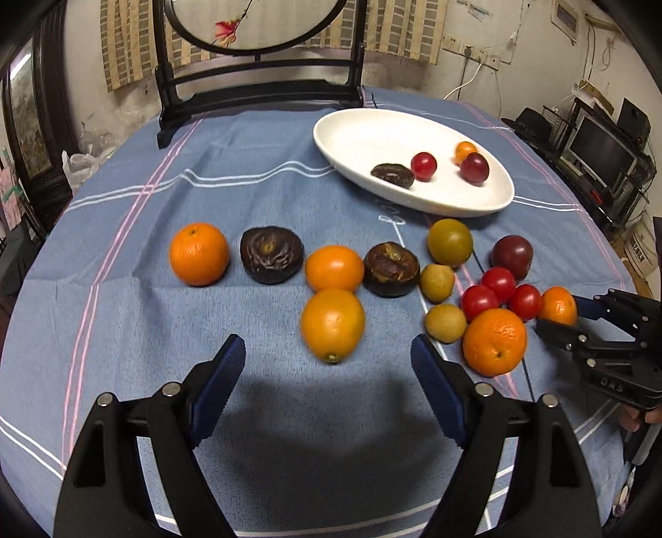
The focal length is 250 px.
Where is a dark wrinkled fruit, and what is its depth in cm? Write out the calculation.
Pixel: (272, 251)
Edges: (272, 226), (272, 284)
Apparent size = 284 - 226 = 58 px
Real size ≈ 4.2 cm
Depth = focal length * real size / apparent size = 250 * 4.2 / 58 = 18.1 cm
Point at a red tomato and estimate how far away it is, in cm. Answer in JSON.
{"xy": [525, 303], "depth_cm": 15.3}
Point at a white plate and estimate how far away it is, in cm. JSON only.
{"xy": [357, 139], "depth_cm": 30.7}
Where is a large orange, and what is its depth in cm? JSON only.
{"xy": [495, 339], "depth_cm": 12.1}
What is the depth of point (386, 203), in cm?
23.6
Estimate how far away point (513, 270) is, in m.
0.170
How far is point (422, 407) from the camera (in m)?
0.128
